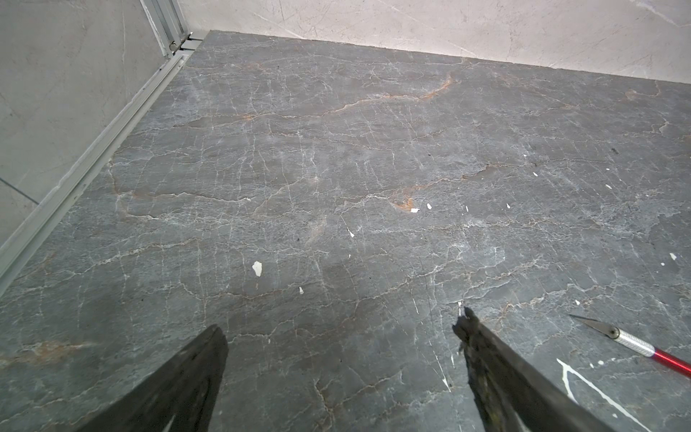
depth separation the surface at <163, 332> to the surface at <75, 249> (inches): 0.9
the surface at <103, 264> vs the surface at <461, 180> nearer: surface at <103, 264>
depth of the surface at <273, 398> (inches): 5.0
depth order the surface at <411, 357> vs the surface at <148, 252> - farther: surface at <148, 252>
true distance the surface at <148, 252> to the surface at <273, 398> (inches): 4.9
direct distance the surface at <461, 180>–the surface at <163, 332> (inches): 9.8
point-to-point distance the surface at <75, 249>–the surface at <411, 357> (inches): 9.1
